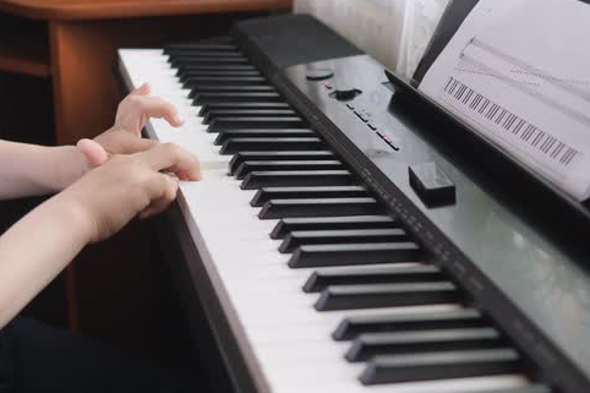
please estimate depth for the black piano key at (440, 366)
26.2 in
